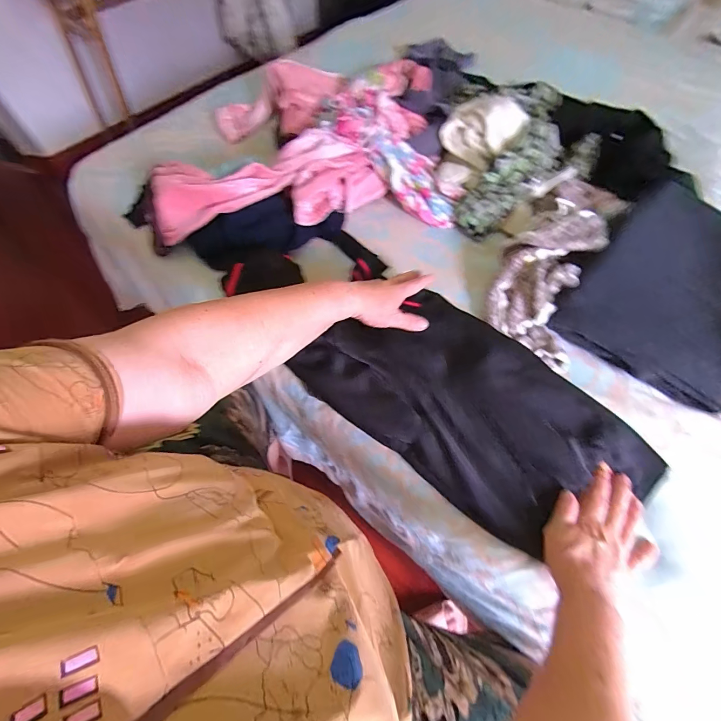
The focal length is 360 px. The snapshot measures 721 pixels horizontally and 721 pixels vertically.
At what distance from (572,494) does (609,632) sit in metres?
0.155

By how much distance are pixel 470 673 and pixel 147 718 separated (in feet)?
1.503

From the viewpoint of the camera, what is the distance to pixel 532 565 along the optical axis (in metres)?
0.443

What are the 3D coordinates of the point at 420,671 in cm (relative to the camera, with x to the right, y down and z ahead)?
(7.3, 38.1, 44.0)

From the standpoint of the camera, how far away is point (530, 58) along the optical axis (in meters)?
1.246

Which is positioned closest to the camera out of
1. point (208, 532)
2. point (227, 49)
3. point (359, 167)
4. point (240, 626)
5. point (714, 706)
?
point (240, 626)

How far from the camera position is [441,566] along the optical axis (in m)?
0.555

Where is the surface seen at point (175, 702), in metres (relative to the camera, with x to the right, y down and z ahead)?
(-0.082, 0.152, 0.160)

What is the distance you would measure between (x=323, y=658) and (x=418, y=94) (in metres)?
1.005

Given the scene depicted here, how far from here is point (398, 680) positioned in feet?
1.034

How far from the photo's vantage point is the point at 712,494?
0.476 m

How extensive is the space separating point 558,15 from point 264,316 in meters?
1.477

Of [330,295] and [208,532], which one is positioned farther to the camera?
[330,295]

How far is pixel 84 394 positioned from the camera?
244 millimetres

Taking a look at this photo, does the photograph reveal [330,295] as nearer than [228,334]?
No

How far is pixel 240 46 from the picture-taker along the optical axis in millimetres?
1859

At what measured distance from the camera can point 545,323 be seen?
1.826 ft

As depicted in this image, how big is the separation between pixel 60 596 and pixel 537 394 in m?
0.527

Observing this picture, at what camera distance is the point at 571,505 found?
0.445 metres

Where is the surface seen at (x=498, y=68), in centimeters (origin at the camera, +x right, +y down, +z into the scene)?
(49.8, -105.2, 129.5)

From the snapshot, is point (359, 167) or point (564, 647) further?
point (359, 167)

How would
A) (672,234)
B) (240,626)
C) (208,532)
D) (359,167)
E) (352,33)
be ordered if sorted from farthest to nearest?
(352,33), (359,167), (672,234), (208,532), (240,626)

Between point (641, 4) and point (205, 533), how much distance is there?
1687mm
